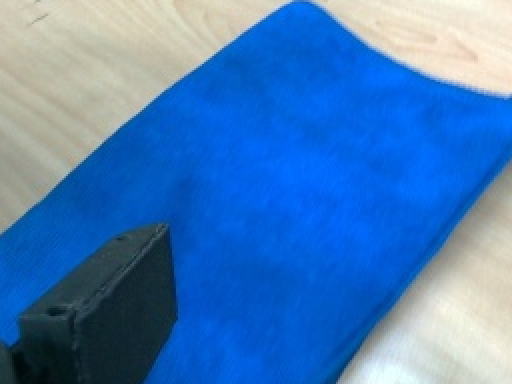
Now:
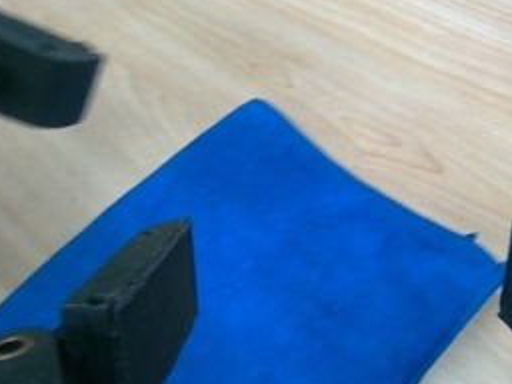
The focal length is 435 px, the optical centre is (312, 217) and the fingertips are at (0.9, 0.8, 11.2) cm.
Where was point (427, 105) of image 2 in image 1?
[457, 7]
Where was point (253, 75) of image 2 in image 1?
out of view
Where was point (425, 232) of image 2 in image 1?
[464, 100]
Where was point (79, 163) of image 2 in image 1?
[132, 70]
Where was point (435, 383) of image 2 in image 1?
[465, 231]
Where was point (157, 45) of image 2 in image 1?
out of view
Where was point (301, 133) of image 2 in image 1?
[341, 24]
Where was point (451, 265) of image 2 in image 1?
[489, 125]
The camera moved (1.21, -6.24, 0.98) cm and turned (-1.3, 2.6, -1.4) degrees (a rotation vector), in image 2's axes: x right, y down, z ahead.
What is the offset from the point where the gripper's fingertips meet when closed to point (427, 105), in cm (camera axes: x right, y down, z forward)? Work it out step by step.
Match in image 1: (457, 7)
Lens distortion: small
Without the rotation = (457, 7) rotated by (1.3, -2.6, 1.4) degrees = (442, 1)
Parallax in y = 1 - 105 = -104 px
Pixels from centre = 1 - 217 = -216 px
Depth = (focal length * move down - pixels from centre * move ahead) / parallax = (435 * (-6.24) - (-216) * 0.98) / (-104) = (-2714.4 - (-211.68)) / (-104) = -2502.72 / (-104) = 24.1 cm
Right of the camera = (x - centre x) * depth / focal length = (427 - 312) * 24.1 / 435 = 6.4 cm
Down from the camera = (y - centre y) * depth / focal length = (105 - 217) * 24.1 / 435 = -6.2 cm
Offset = (right, down, depth) - fingertips = (6.4, -6.2, 24.1) - (0.9, 0.8, 11.2) = (5.5, -7.0, 12.9) cm
Would closing now pinch that exact spot? no
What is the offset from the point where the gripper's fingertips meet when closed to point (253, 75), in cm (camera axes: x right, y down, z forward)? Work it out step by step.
Match in image 1: out of view, so can't triangulate
Depth: about 25.7 cm
Right of the camera = (x - centre x) * depth / focal length = (253 - 312) * 25.7 / 435 = -3.5 cm
Down from the camera = (y - centre y) * depth / focal length = (75 - 217) * 25.7 / 435 = -8.4 cm
Offset = (right, down, depth) - fingertips = (-3.5, -8.4, 25.7) - (0.9, 0.8, 11.2) = (-4.4, -9.2, 14.5) cm
Would closing now pinch that exact spot? no
